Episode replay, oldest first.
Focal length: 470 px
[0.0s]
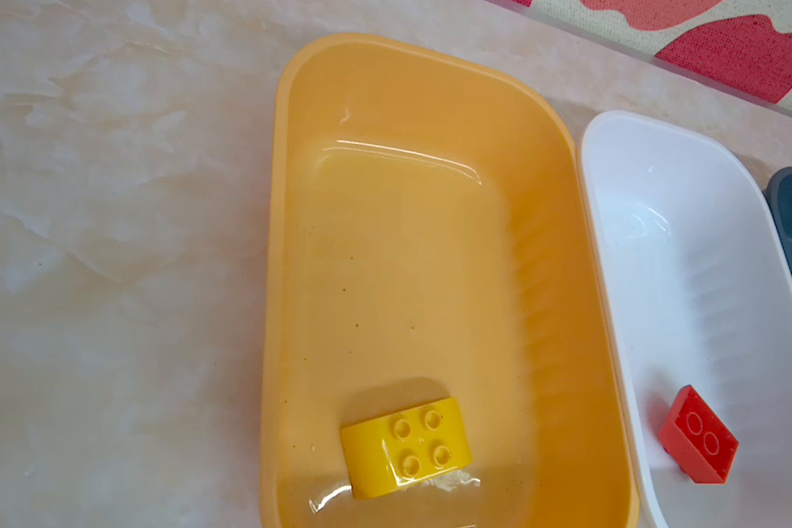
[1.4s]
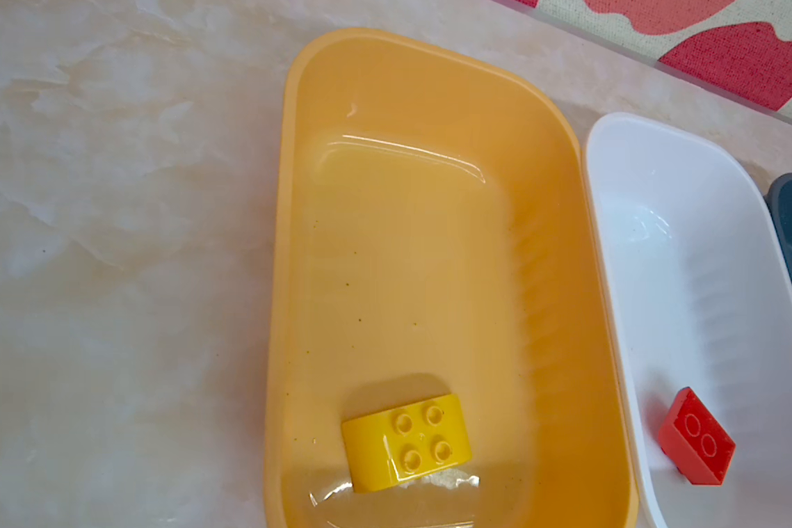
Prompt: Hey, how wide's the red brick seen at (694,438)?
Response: 5 cm.

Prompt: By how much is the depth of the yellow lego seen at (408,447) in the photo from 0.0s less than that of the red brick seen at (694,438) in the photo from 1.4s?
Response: 7 cm.

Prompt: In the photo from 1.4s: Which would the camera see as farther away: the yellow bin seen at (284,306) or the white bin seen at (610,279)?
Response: The white bin.

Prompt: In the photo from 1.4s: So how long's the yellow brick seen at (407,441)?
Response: 6 cm.

